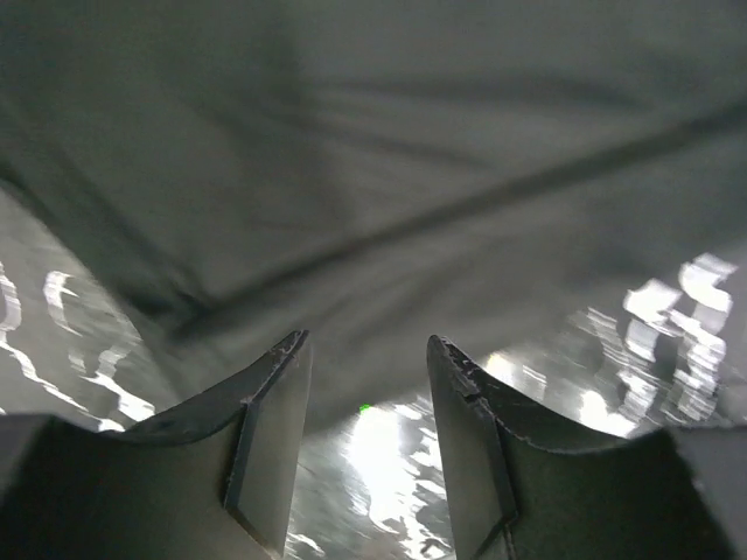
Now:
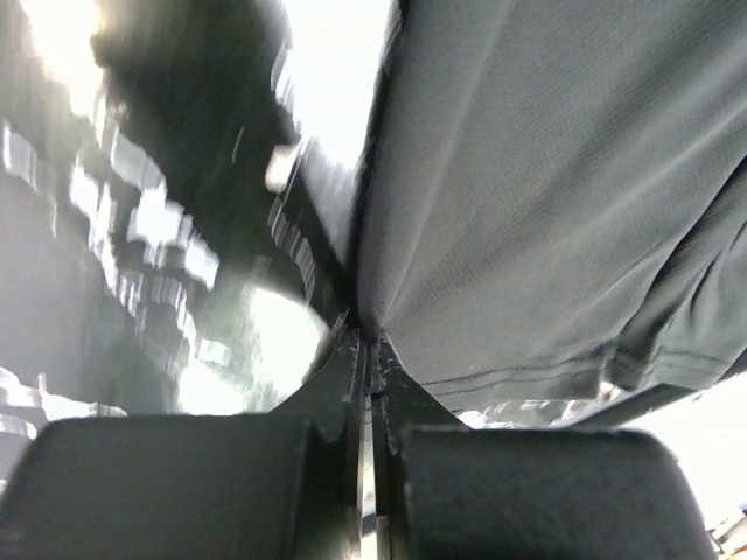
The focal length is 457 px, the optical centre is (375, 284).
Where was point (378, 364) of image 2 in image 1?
on the gripper
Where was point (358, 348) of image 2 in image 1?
on the gripper
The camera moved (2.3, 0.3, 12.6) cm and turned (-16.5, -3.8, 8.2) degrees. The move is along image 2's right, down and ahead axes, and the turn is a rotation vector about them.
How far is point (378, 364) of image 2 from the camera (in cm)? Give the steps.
Match in image 1: it moves with the camera, so can't triangulate
Depth ≈ 11.1 cm
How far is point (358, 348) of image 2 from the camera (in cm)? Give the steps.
Match in image 1: it moves with the camera, so can't triangulate
Depth ≈ 12.5 cm
